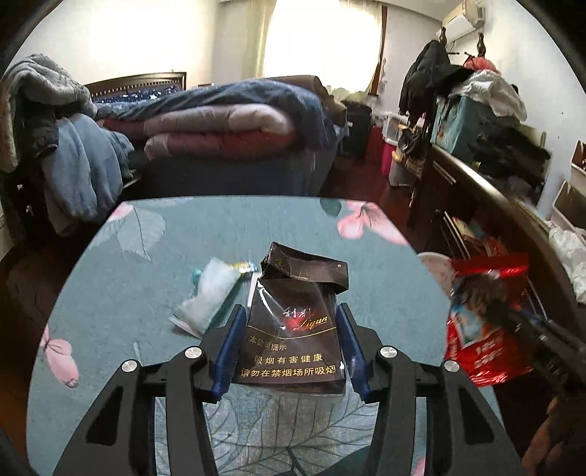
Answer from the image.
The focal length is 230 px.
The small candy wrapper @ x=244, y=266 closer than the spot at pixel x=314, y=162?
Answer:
Yes.
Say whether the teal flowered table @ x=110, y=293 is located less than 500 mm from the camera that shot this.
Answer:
Yes.
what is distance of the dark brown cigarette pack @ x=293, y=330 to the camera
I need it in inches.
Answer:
4 in.
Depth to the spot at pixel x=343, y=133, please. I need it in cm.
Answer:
180 cm.
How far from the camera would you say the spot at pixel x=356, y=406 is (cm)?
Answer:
16 cm.
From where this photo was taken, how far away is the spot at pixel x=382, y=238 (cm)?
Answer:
37 cm.
